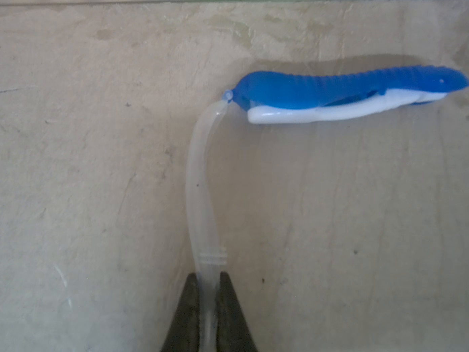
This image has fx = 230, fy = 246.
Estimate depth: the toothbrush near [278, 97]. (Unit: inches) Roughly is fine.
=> Around 4 inches
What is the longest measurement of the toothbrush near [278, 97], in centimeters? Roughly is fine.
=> Around 11 centimeters
